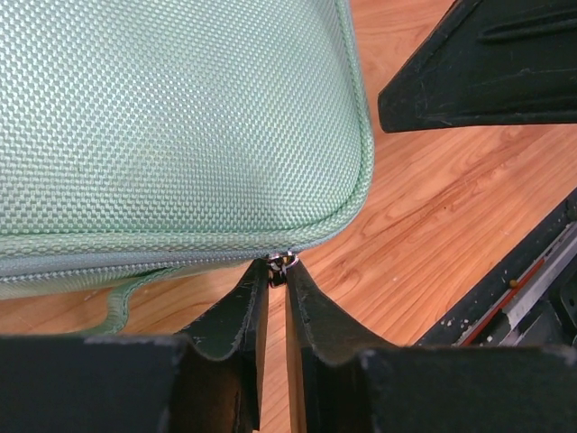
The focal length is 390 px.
The scene depth at point column 84, row 90 is 94 millimeters.
As the crow flies, point column 84, row 90 to point column 502, row 62 is 108 millimeters.
In the comparison between point column 548, row 398 and point column 61, row 189, the closer to the camera is point column 548, row 398.
Measured from the camera, point column 554, row 134 is 367 millimeters away.
